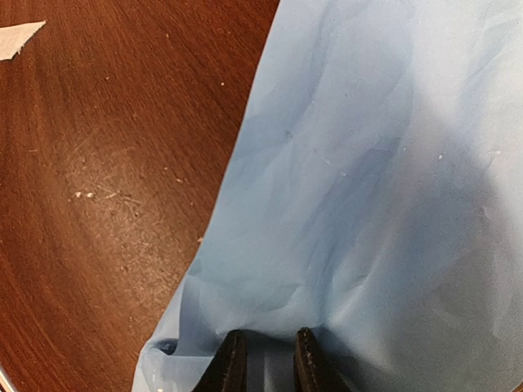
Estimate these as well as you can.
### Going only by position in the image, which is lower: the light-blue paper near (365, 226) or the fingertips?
The fingertips

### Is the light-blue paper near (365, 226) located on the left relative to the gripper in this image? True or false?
False

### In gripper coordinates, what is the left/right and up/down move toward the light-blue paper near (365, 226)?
Right 0.03 m, up 0.04 m

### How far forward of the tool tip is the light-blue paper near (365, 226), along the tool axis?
0.02 m

